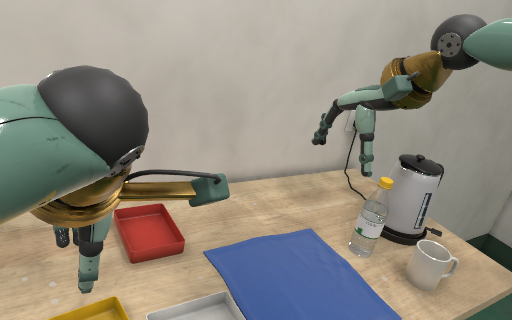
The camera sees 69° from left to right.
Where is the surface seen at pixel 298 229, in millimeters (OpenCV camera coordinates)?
(116, 190, 1026)

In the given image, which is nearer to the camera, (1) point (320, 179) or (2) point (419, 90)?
(2) point (419, 90)

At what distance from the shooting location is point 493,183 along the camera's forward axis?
234.1 centimetres

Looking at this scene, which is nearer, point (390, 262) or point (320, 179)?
point (390, 262)

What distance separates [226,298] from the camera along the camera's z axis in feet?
2.39

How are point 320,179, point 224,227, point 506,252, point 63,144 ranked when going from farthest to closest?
point 506,252
point 320,179
point 224,227
point 63,144

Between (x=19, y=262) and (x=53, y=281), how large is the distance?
8.9cm

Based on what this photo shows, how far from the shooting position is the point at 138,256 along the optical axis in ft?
2.57

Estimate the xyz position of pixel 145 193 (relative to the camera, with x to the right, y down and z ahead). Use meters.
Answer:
(-0.073, 0.022, 0.247)

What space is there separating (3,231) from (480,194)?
2.45 m

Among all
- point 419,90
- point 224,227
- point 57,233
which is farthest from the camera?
point 224,227

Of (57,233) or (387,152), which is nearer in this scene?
(57,233)

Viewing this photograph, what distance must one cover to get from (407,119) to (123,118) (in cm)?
154.3

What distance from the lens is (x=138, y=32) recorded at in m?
0.85

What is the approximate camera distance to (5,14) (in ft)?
2.33

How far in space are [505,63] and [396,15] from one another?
3.271 ft

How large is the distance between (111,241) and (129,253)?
0.265 feet

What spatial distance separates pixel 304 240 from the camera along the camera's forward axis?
0.98 m

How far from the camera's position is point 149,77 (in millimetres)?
909

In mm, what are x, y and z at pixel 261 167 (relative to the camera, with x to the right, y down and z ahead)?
(18, 25, 1242)

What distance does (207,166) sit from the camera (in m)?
1.12

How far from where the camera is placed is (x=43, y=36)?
759 millimetres

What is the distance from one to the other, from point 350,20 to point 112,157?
3.684ft
